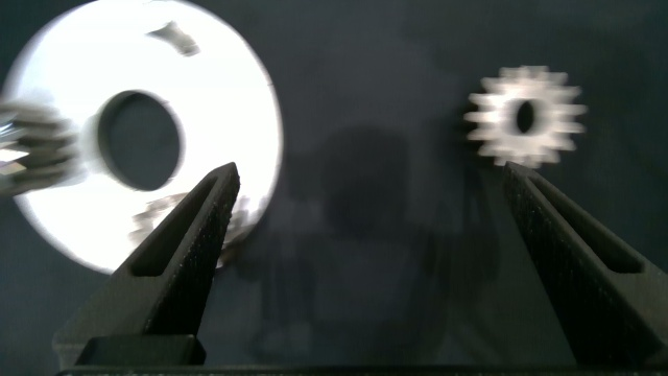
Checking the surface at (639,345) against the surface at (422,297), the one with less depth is the surface at (639,345).
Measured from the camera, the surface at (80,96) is 166 mm away.
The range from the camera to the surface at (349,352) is 179 mm.
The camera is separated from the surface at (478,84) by 161 mm.
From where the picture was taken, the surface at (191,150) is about 167 mm away.
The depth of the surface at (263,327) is 180 mm.
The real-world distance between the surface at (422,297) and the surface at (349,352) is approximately 49 mm.
